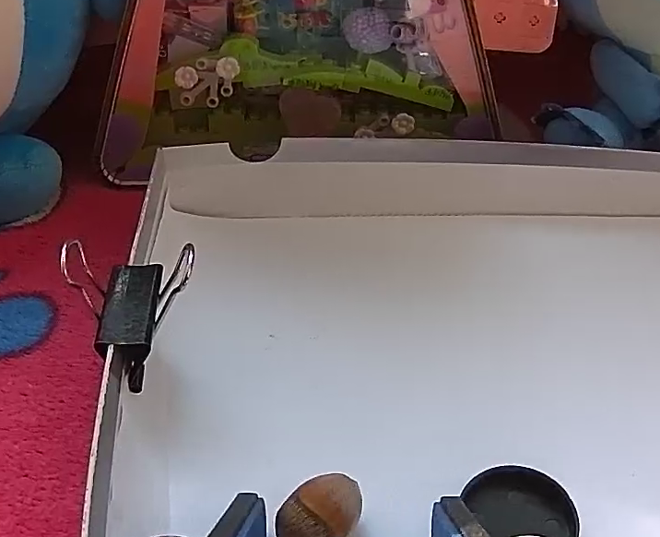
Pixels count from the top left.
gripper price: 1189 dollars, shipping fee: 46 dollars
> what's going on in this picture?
a gripper is reaching over a shallow white box holding a brown acorn-like object and a round black thing, with a black binder clip on the box's edge and blue plush toys behind it on a red surface.
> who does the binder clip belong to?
can't tell from the photo
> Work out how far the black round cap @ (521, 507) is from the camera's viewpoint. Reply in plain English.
In camera coordinates, the black round cap @ (521, 507) has a depth of 6.7 inches.
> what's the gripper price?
1189 dollars
